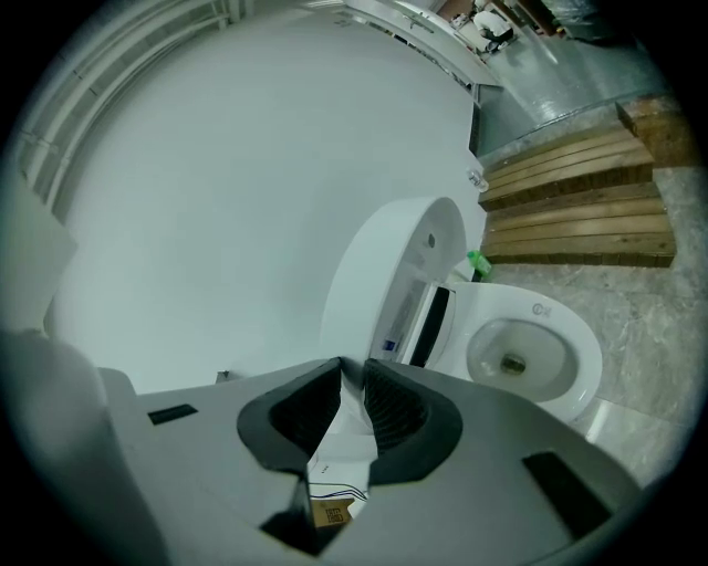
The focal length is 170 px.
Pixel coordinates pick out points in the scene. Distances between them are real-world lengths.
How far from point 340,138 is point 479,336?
91.9 centimetres

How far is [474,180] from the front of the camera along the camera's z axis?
2.640 ft

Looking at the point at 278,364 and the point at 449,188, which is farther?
the point at 449,188

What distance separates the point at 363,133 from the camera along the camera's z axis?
0.610m

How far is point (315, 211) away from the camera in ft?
1.888

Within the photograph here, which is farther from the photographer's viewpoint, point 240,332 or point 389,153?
point 389,153

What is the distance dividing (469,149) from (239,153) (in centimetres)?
132.4

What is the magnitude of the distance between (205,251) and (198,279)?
3.89 inches

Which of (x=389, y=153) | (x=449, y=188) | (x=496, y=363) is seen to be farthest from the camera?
(x=449, y=188)

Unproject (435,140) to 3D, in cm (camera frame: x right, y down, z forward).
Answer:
(46.7, -79.1, 73.4)

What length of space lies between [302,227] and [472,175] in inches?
40.45

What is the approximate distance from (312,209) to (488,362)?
85.9 cm

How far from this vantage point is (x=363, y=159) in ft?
2.028

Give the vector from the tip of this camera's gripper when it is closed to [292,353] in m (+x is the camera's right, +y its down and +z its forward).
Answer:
(-0.220, 0.223, 0.469)

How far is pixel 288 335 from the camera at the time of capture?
1.866 feet

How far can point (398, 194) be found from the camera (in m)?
0.676

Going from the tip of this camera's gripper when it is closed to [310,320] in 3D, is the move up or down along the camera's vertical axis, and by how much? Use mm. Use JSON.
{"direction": "down", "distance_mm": 95}

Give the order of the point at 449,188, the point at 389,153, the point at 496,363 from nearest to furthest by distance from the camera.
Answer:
the point at 496,363 < the point at 389,153 < the point at 449,188

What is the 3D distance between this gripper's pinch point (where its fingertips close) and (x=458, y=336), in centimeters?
48.5

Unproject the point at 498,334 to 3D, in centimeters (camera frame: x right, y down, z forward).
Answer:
(50.0, 19.0, 45.6)

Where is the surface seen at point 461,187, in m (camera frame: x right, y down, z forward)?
(0.630, -0.536, 0.800)

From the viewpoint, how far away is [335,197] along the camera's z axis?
59.4 centimetres

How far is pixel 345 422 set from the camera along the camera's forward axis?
644 mm

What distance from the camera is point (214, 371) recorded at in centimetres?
48.1

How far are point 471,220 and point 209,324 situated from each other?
1355 mm

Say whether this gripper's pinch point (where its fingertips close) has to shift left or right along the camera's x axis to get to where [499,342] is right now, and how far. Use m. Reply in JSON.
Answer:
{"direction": "right", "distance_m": 0.528}
